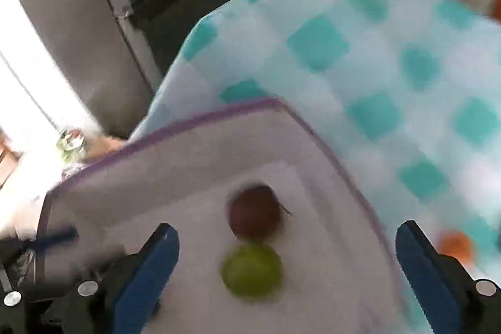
Question: A horizontal line sweeps down the photo from the top edge. Which of the green fruit at pixel <252, 272> or the dark brown round fruit at pixel <255, 213> does it touch first?
Answer: the dark brown round fruit

Question: If the robot must leave behind whichever item appears nearer the top of the photo, which of the dark brown round fruit at pixel <255, 213> or the green fruit at pixel <252, 272> does it take?
Answer: the green fruit

